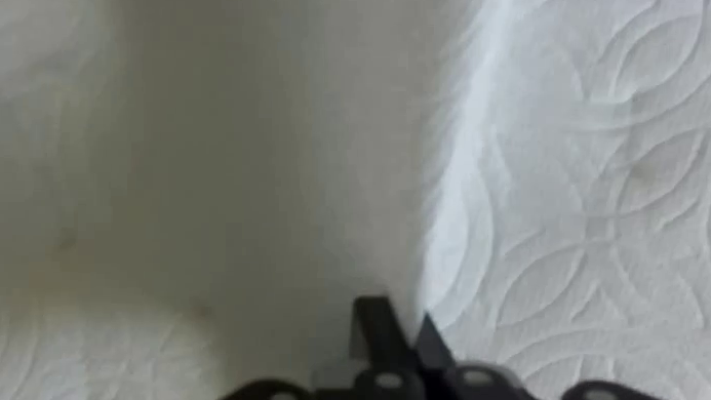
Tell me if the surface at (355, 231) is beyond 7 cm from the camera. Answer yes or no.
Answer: yes
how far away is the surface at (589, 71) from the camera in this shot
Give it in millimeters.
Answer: around 191 mm
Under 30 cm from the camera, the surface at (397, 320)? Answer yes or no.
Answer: yes
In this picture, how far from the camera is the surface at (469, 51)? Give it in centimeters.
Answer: around 17 cm
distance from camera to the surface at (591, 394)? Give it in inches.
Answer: around 5 in
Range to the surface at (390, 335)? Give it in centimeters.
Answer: around 15 cm
